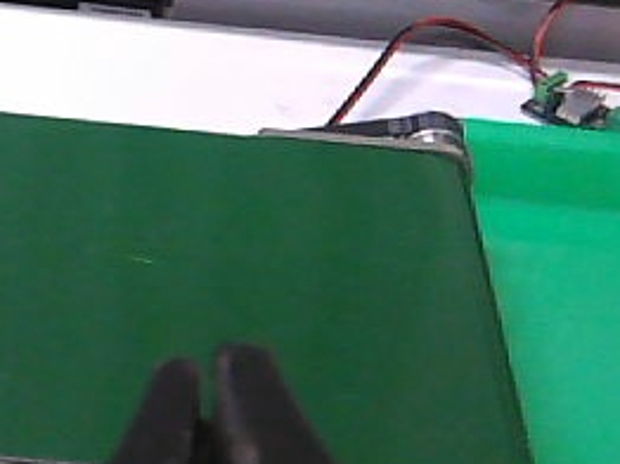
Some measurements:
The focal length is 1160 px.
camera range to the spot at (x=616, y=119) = 57.2cm.
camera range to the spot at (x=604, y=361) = 46.1cm.
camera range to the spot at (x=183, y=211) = 38.8cm.
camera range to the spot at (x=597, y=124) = 57.5cm.
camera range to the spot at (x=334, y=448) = 32.8cm.
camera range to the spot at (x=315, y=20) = 61.0cm.
